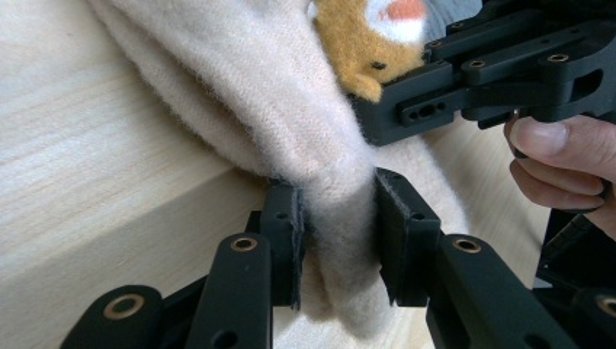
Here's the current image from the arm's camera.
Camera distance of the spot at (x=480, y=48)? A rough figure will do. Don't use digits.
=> Fourteen centimetres.
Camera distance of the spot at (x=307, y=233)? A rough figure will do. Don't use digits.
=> Nine centimetres.
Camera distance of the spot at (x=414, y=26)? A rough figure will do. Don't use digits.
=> Eleven centimetres.
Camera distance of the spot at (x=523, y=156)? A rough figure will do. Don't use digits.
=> Sixteen centimetres.
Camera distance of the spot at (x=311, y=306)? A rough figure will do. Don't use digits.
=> Ten centimetres.
